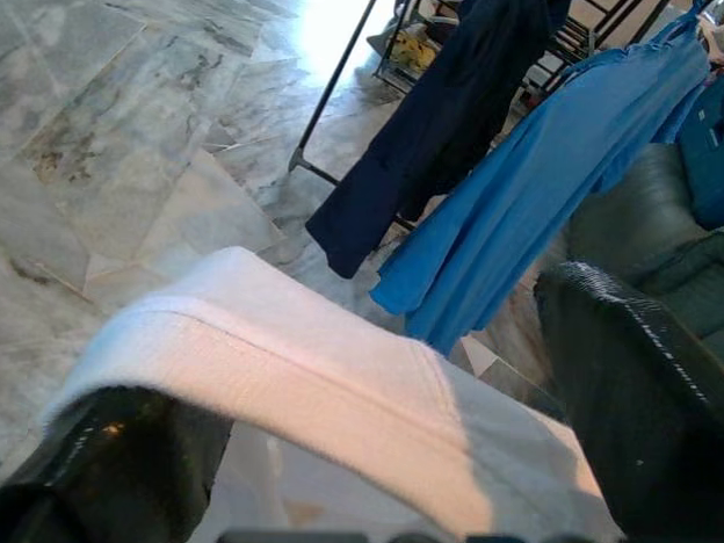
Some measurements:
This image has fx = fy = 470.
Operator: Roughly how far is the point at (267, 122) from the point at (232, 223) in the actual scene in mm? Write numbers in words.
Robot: Four hundred fifteen millimetres.
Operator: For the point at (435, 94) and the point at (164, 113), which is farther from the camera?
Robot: The point at (164, 113).
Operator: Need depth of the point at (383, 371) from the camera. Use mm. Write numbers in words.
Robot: Eighty-seven millimetres.
